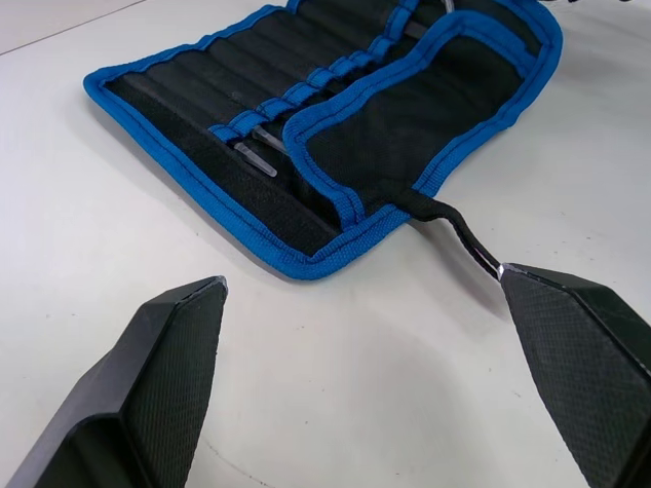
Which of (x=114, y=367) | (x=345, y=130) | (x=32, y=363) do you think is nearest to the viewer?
(x=114, y=367)

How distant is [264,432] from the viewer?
12.2 cm

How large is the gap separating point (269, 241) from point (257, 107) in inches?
3.28

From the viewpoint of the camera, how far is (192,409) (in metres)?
0.076

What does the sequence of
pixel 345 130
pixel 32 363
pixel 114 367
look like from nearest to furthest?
pixel 114 367 < pixel 32 363 < pixel 345 130

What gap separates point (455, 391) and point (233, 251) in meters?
0.096

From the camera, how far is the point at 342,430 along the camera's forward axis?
4.89 inches

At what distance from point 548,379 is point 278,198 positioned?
120mm

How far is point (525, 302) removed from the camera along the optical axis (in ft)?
0.296

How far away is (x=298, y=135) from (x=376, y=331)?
93 millimetres

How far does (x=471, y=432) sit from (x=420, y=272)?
2.35 inches

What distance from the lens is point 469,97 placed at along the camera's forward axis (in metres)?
0.216

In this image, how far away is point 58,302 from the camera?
0.141 meters

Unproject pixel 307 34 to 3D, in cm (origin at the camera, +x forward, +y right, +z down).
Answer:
(24.9, -1.1, -13.0)

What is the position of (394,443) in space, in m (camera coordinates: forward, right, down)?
(0.123, 0.021, 0.061)

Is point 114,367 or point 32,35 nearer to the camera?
point 114,367

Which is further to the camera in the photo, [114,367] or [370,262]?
[370,262]

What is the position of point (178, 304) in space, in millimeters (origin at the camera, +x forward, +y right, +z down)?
(74, -27, 11)

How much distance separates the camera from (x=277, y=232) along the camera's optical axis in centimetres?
16.2

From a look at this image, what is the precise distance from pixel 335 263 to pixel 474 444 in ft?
0.248

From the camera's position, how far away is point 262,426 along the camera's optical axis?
0.123m

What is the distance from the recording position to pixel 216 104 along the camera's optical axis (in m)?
0.205

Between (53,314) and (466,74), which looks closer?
(53,314)
